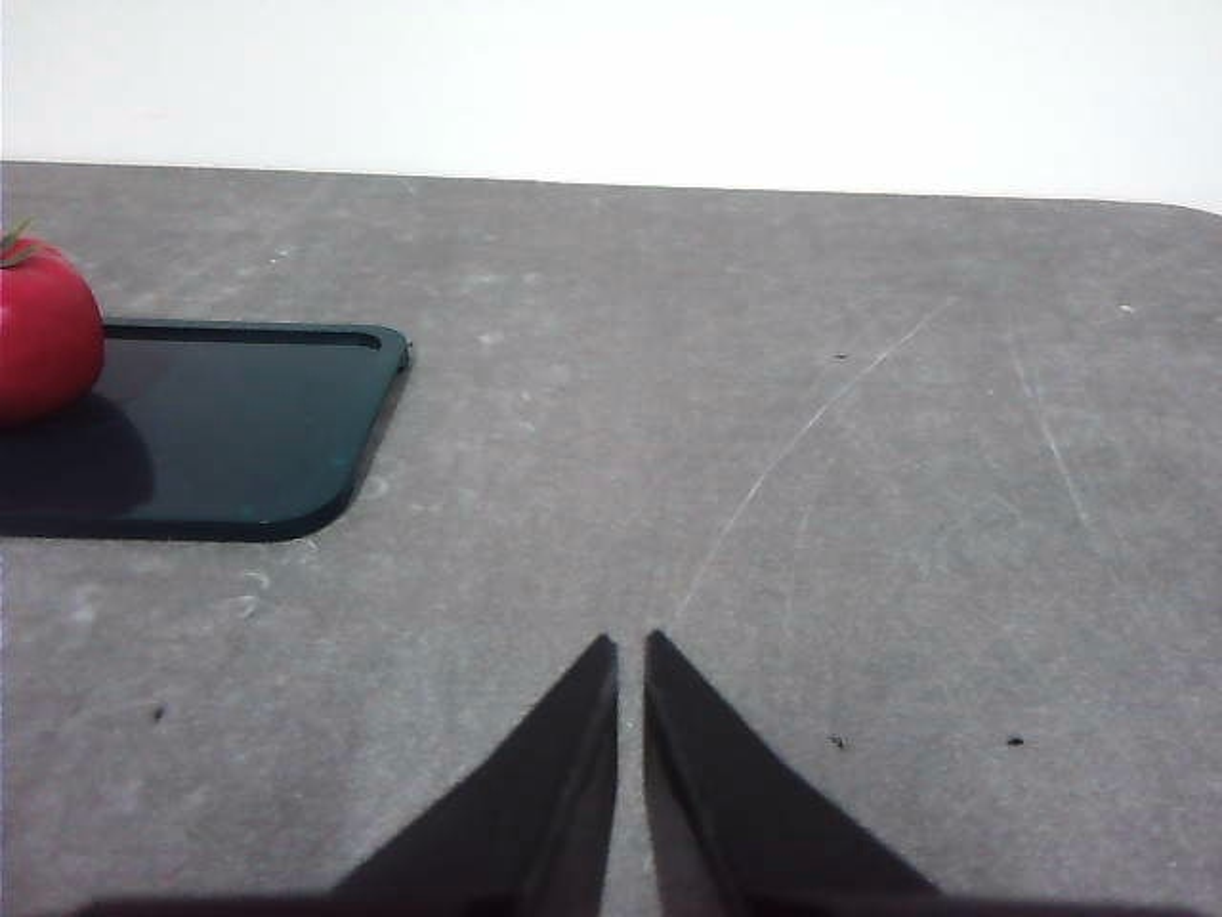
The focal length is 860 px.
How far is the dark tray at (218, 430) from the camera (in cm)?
35.5
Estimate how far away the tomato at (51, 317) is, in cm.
35.1
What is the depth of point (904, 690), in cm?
26.6
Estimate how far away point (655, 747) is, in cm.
10.1
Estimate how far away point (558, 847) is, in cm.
7.5
